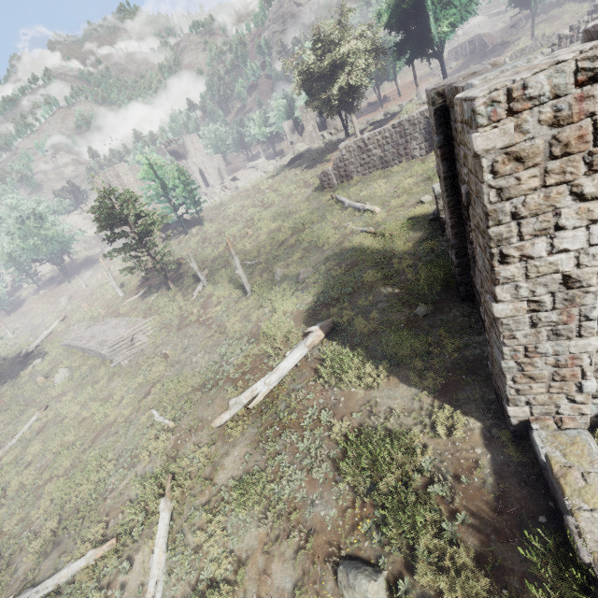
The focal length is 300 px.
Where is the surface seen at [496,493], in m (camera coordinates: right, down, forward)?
(3.93, 3.87, 5.95)

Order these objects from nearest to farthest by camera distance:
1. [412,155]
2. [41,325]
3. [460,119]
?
[460,119]
[412,155]
[41,325]

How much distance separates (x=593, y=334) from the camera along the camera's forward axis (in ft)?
15.6

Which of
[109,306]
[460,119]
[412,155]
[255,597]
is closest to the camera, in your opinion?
[460,119]

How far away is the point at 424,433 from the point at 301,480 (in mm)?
3412

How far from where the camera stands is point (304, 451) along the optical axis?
8.36 m

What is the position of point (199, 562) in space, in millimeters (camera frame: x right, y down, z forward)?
(-2443, 6457, 7340)

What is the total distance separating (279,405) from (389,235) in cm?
993

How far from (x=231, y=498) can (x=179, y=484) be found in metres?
2.01

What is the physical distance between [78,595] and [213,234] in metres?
30.1

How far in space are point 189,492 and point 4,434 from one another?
20038 mm

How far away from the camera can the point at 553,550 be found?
4.69m

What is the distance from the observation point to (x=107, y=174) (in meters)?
41.6

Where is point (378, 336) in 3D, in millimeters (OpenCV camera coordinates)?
(2755, 1305, 10312)

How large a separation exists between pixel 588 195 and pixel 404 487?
6305 mm

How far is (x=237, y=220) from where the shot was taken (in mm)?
32969

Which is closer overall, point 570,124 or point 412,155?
point 570,124

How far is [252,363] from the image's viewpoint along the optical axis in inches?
468

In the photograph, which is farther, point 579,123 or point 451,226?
point 451,226

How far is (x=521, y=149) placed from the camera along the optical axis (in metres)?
3.66

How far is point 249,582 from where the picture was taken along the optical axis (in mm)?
6641

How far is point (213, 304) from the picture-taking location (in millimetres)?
20766

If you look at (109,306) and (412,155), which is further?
(109,306)
